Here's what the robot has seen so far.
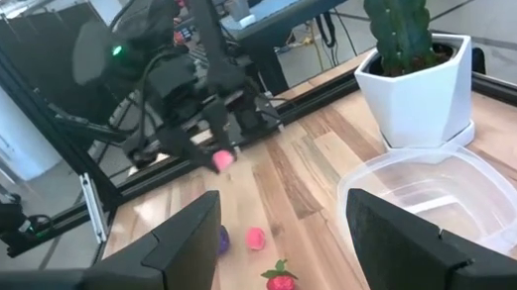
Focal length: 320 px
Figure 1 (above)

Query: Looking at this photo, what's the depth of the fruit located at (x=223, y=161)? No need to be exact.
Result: ~40 cm
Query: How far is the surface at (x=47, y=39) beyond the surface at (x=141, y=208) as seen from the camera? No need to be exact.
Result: ~289 cm
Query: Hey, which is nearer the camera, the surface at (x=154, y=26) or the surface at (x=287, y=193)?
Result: The surface at (x=154, y=26)
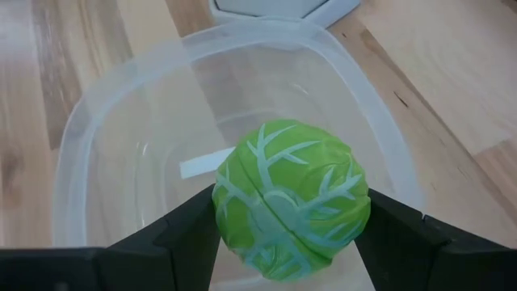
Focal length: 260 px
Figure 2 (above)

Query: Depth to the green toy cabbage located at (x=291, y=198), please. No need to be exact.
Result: ~7 cm
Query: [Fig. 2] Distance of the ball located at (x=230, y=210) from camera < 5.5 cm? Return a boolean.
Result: False
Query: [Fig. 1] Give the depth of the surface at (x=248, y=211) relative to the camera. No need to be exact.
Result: ~53 cm
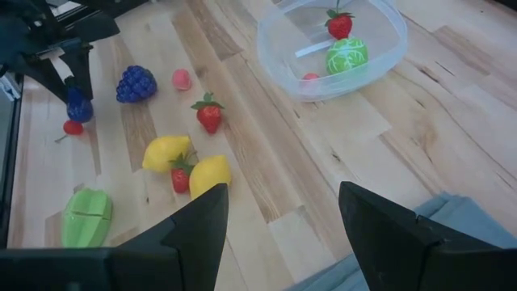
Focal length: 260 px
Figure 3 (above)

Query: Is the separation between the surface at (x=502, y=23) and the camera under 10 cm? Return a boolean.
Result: False
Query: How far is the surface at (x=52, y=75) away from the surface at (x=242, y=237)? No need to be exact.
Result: ~36 cm
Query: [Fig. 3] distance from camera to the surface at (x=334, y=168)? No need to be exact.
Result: ~29 cm
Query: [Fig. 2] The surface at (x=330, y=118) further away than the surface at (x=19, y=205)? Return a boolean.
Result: False
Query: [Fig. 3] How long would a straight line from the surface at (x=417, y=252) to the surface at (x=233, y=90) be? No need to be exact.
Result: ~35 cm
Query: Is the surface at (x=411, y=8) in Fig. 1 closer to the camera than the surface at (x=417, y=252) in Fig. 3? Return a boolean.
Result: False
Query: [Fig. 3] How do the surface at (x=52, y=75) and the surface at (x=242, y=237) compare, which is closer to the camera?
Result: The surface at (x=242, y=237)
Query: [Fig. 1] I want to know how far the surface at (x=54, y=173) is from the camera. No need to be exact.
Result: ~376 cm
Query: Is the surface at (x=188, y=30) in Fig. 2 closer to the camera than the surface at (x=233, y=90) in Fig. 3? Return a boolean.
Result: True
